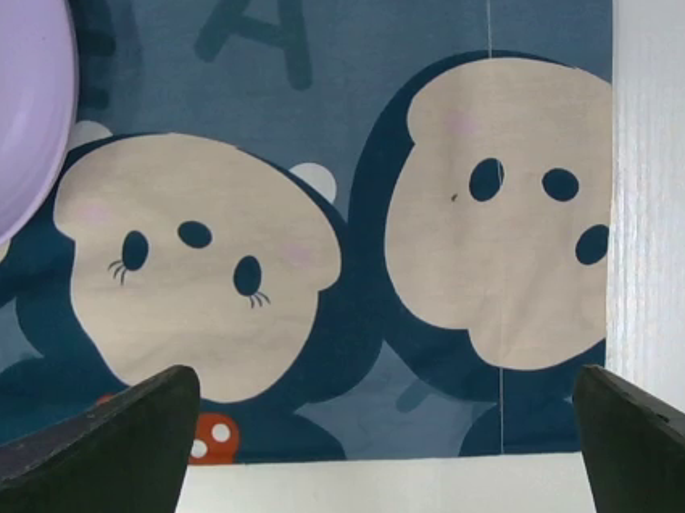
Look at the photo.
Comparing the spot at 552,478 and the spot at 598,165, the smaller distance from the camera belongs to the spot at 598,165.
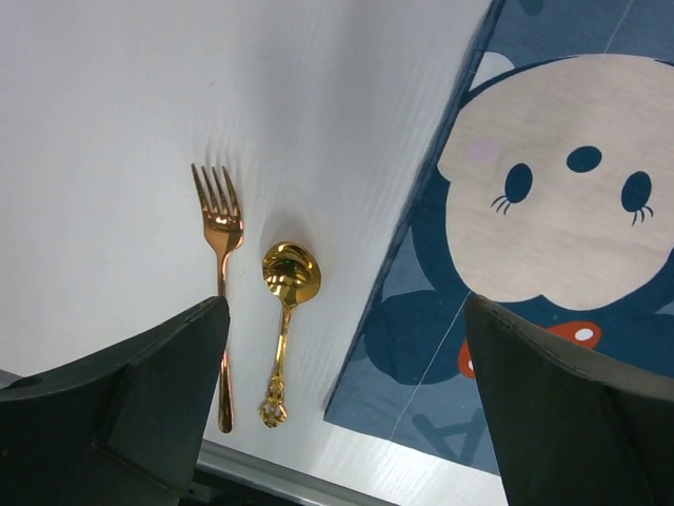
Comparing the spot at 83,270 and the spot at 502,424, the smaller distance from the camera belongs to the spot at 502,424.
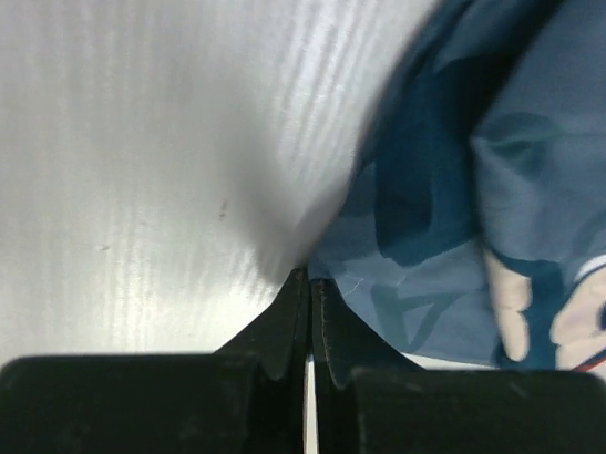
Comparing the spot at 530,274 and the spot at 309,296, the smaller distance from the camera belongs to the spot at 309,296.
